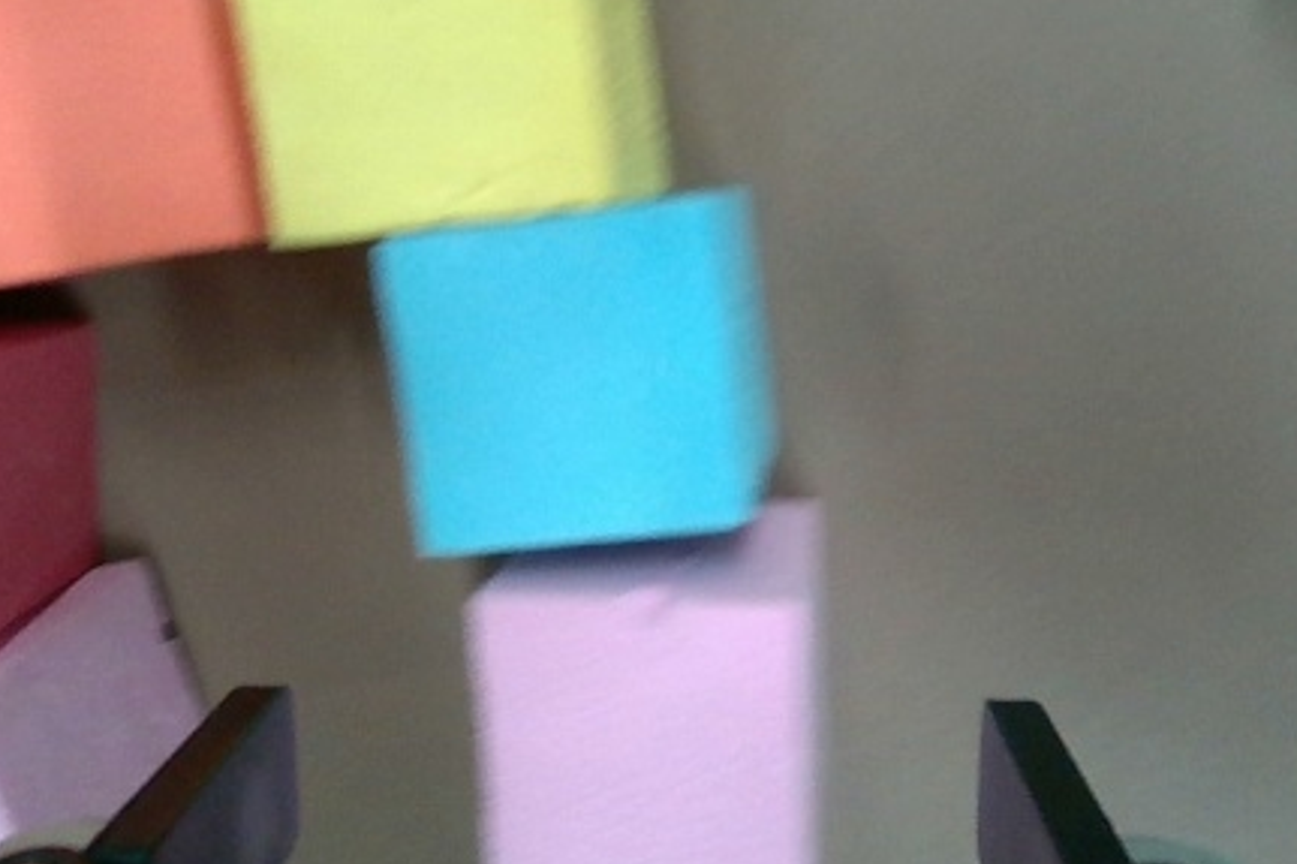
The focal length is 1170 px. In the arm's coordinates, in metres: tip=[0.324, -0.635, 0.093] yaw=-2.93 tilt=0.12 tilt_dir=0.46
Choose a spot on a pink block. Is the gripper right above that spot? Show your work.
Pink block: at (639, 672)
Going straight down, the gripper lands at: (677, 655)
Offset right in the picture ~ -0.007 m
Offset up in the picture ~ -0.004 m
Picture right, in the arm's axes = (cos(yaw), sin(yaw)) = (cos(-2.93), sin(-2.93)) = (-0.978, -0.210)
Picture up, in the arm's axes = (-sin(yaw), cos(yaw)) = (0.210, -0.978)
Move = offset right * picture right + offset up * picture up = -0.007 * (-0.978, -0.210) + (-0.004) * (0.210, -0.978) = (0.006, 0.005) m
Goal = tip + move = (0.324, -0.635) + (0.006, 0.005) = (0.330, -0.630) m
Distance to move = sqrt(0.006**2 + 0.005**2) = 0.008 m
Lined up (within 0.02 m)? 0.008 < 0.02, so yes
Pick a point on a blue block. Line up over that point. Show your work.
Blue block: at (579, 356)
Going straight down, the gripper lands at: (677, 655)
Offset right in the picture ~ -0.018 m
Offset up in the picture ~ 0.051 m
Picture right, in the arm's axes = (cos(yaw), sin(yaw)) = (cos(-2.93), sin(-2.93)) = (-0.978, -0.210)
Picture up, in the arm's axes = (-sin(yaw), cos(yaw)) = (0.210, -0.978)
Move = offset right * picture right + offset up * picture up = -0.018 * (-0.978, -0.210) + 0.051 * (0.210, -0.978) = (0.028, -0.046) m
Goal = tip + move = (0.324, -0.635) + (0.028, -0.046) = (0.352, -0.681) m
Distance to move = sqrt(0.028**2 + (-0.046)**2) = 0.054 m
Lined up already (within 0.02 m)? 0.054 >= 0.02, so no
